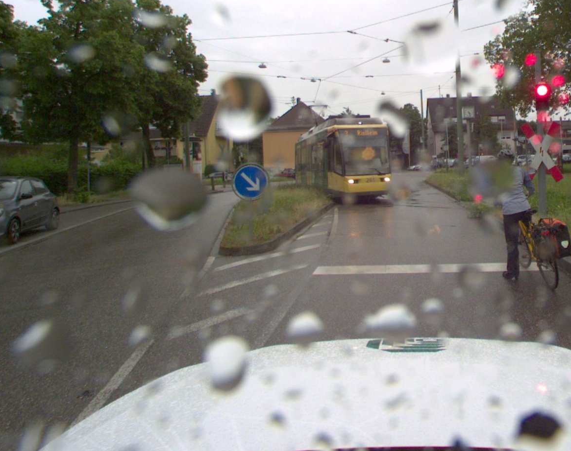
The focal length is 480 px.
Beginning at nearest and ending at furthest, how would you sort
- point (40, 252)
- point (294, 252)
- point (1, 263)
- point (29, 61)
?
point (294, 252), point (1, 263), point (40, 252), point (29, 61)

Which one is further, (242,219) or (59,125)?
(59,125)

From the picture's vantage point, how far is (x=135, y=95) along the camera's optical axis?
27.8 meters

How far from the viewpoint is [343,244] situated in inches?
354

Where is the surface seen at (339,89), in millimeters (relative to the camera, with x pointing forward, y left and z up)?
(8919, -1064, 2571)

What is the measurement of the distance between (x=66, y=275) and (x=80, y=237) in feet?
17.7

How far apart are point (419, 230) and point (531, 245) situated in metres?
4.28

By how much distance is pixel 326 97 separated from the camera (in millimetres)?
8938

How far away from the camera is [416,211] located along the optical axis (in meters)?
13.4

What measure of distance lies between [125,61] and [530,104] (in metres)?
28.5

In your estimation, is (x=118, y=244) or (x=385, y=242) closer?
(x=385, y=242)

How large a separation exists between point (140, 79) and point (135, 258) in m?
22.1

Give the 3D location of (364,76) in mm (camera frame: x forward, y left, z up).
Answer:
(23032, -4051, 7362)

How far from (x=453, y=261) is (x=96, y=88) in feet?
67.2

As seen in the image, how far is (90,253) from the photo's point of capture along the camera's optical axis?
35.0ft

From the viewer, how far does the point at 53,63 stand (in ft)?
74.4

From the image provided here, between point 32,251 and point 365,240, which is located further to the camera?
point 32,251

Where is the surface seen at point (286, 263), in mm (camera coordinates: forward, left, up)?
(9165, -131, -678)

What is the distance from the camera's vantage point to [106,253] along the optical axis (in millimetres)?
10326

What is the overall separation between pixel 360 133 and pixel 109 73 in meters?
12.4

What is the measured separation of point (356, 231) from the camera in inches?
411

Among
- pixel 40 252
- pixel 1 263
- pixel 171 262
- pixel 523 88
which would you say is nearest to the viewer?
pixel 171 262

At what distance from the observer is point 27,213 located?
42.0 feet
